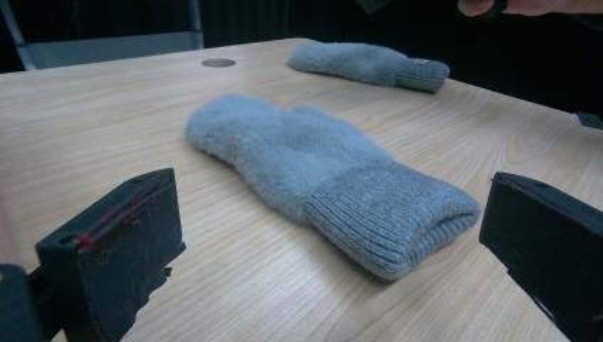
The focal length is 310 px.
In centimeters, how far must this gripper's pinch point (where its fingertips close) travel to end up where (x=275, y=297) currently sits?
6.5

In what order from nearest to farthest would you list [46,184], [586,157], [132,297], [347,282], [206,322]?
[132,297]
[206,322]
[347,282]
[46,184]
[586,157]

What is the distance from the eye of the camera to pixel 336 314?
14.0 cm

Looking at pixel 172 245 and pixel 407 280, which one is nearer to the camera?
pixel 172 245

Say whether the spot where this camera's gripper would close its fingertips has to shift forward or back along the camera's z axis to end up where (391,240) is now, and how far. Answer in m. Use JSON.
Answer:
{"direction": "forward", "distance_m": 0.031}

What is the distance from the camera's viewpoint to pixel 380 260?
0.474 feet

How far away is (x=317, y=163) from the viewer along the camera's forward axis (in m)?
0.200

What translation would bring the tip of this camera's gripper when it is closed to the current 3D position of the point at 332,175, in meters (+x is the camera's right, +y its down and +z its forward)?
(0.009, -0.005, 0.074)

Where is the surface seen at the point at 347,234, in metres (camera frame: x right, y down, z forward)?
(0.023, 0.032, 0.156)

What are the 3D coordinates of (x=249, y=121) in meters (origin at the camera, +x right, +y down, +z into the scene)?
(-0.039, -0.037, 0.232)

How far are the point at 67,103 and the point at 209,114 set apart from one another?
17.5cm

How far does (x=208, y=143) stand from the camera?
23.7 cm

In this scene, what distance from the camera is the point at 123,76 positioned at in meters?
0.392

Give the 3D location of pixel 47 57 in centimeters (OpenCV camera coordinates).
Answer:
(-100.8, -45.0, 121.5)

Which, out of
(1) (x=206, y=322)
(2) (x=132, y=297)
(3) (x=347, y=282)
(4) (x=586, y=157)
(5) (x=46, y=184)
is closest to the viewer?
(2) (x=132, y=297)

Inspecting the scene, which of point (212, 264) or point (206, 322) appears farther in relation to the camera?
point (212, 264)

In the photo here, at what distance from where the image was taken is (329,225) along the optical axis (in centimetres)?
16.5

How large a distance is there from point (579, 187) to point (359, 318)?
22.4cm

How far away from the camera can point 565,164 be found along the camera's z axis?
0.270 m

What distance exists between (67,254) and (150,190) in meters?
0.024

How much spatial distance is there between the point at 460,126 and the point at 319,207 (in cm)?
23.0

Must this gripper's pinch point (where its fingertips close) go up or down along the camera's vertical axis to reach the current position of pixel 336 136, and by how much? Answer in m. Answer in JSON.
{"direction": "up", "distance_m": 0.032}

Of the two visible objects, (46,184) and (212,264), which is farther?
(46,184)

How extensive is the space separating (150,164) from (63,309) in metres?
0.193

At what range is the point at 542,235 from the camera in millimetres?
72

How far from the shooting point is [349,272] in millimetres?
160

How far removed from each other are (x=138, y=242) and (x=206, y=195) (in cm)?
13.9
